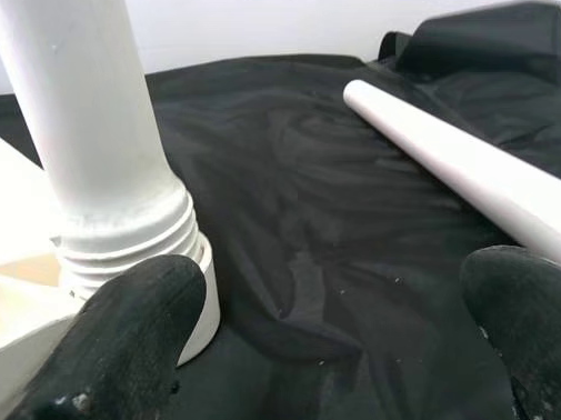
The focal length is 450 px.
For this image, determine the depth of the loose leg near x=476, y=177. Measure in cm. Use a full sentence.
Relative to the camera, the loose leg near x=476, y=177 sits at a depth of 22.8 centimeters.
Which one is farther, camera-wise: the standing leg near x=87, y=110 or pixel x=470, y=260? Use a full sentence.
Of the standing leg near x=87, y=110 and pixel x=470, y=260, the more distant from the viewpoint is the standing leg near x=87, y=110.
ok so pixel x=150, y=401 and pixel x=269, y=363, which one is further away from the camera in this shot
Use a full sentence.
Measured from the camera, the farther of pixel x=150, y=401 and pixel x=269, y=363 is pixel x=269, y=363.
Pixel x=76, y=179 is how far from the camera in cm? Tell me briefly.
The picture puts pixel x=76, y=179 at a depth of 14.1 centimeters.
